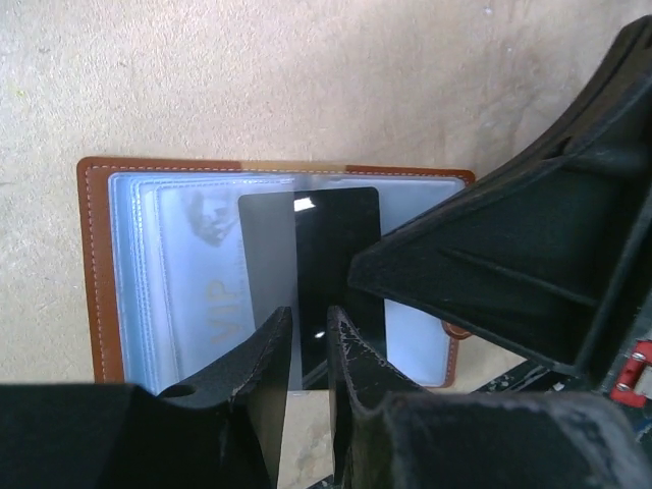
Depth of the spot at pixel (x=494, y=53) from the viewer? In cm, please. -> 18.0 centimetres.
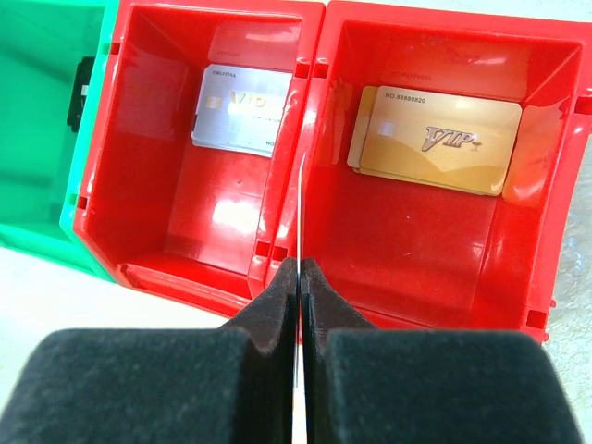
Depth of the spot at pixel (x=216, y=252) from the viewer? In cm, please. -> 26.4 centimetres.
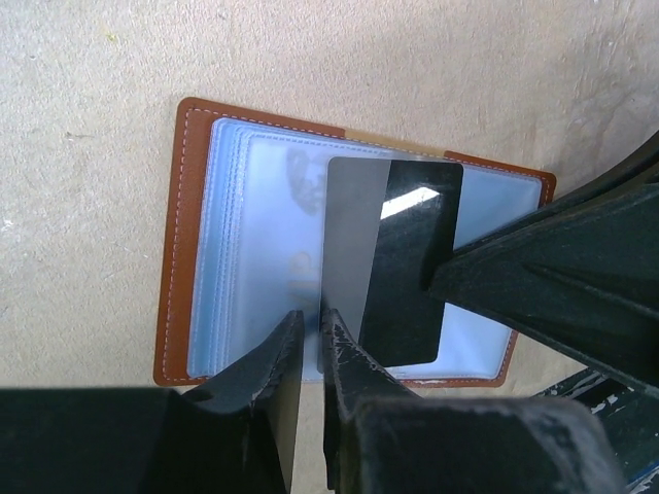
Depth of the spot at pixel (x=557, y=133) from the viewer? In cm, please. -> 17.7 centimetres.
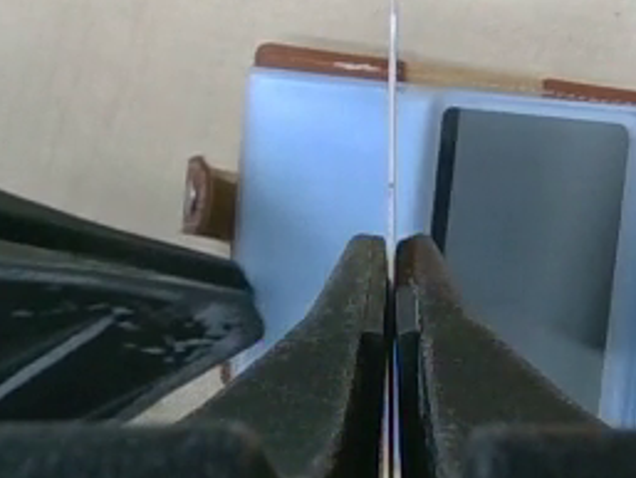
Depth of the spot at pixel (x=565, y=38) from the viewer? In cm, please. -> 21.2 centimetres.
